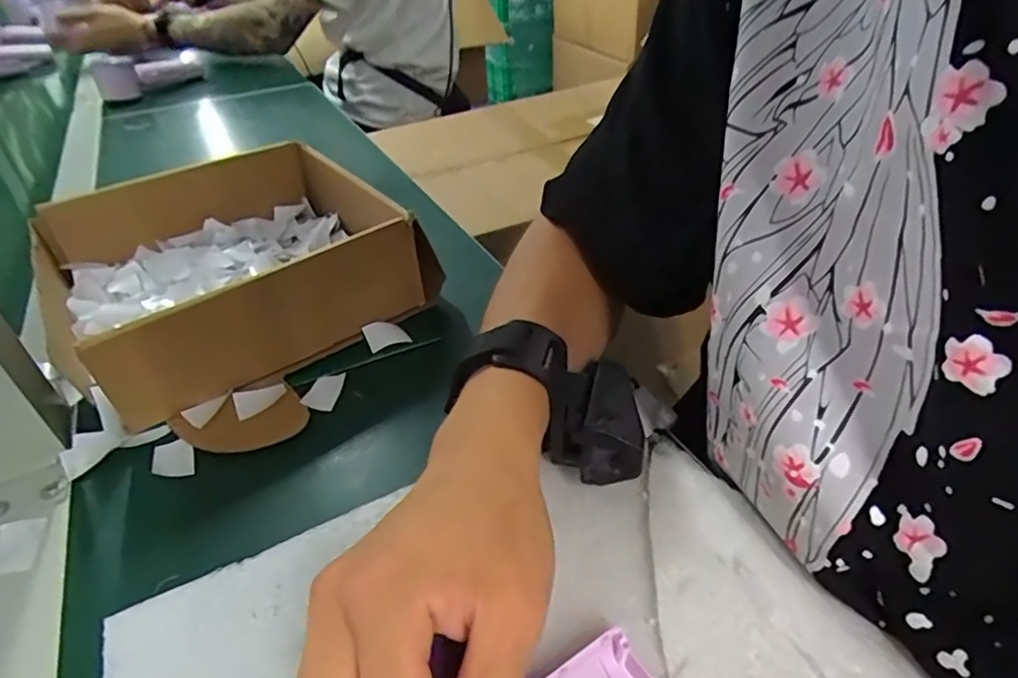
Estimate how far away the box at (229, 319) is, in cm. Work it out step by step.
Edge pixels: (46, 335), (421, 229)
Actual span ≈ 29.1 cm
Apparent span = sqrt((421 - 46)^2 + (335 - 229)^2) = 390 px
Focal length ≈ 590 px
Depth = focal length * actual span / apparent span = 590 * 29.1 / 390 = 44.0 cm
